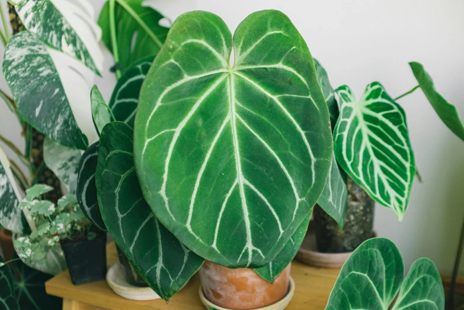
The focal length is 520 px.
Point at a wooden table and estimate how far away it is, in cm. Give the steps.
Position in the image: (185, 297)
Opposite edges: (47, 293), (332, 285)
Span in pixels = √((332 - 47)² + (293 - 285)²) = 285 px
True span ≈ 44.1 cm
Distance from the camera = focal length × true span / span in pixels = 520 × 44.1 / 285 = 80.5 cm
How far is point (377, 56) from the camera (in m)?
0.92
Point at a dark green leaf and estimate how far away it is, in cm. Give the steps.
Position in the image: (138, 218)
Opposite edges: (103, 129), (174, 293)
Span in pixels = √((174 - 103)² + (293 - 129)²) = 179 px
True span ≈ 21.9 cm
Distance from the camera = focal length × true span / span in pixels = 520 × 21.9 / 179 = 63.6 cm
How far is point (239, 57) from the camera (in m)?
0.60
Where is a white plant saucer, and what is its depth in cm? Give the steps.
Position in the image: (272, 306)
Opposite edges: (203, 303), (292, 297)
Span in pixels = √((292 - 203)² + (303 - 297)²) = 89 px
True span ≈ 12.5 cm
Distance from the camera = focal length × true span / span in pixels = 520 × 12.5 / 89 = 73.0 cm
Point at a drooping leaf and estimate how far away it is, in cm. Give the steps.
Position in the image: (233, 137)
Opposite edges: (219, 18), (233, 267)
Span in pixels = √((233 - 219)² + (267 - 18)²) = 249 px
True span ≈ 28.2 cm
Distance from the camera = focal length × true span / span in pixels = 520 × 28.2 / 249 = 58.9 cm
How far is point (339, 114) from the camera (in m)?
0.72
